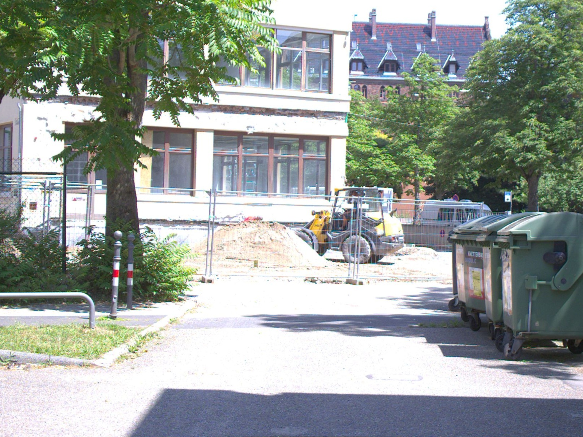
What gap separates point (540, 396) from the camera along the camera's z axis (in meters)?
9.98

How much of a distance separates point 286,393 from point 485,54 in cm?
5349

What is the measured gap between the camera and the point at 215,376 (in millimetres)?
10627

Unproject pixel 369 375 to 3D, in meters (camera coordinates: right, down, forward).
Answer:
(0.69, 1.37, 10.97)

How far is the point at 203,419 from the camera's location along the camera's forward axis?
8.52m

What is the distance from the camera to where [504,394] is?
997 cm

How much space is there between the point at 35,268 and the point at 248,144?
1475 inches

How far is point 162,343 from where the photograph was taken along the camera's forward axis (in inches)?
519

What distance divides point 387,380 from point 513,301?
7.48 ft

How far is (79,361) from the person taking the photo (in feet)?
35.5

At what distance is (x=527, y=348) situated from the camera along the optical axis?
12.1 meters

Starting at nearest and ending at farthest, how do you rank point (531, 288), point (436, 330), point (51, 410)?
point (51, 410)
point (531, 288)
point (436, 330)

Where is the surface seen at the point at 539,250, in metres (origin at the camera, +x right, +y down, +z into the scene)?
(2.38, 0.30, 11.97)

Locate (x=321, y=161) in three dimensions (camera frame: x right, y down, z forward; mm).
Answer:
(1192, -2276, 49950)

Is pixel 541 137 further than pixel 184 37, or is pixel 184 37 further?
pixel 541 137

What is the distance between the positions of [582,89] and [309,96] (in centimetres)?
1508

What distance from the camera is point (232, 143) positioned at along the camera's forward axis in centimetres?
5490

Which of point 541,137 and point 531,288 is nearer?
point 531,288

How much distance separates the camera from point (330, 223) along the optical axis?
41.2 m

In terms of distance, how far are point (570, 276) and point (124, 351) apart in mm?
4350

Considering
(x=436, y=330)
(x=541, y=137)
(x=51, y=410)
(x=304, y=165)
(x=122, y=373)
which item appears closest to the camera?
(x=51, y=410)

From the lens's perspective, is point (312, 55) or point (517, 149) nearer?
point (312, 55)

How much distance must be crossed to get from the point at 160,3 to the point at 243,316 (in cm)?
452
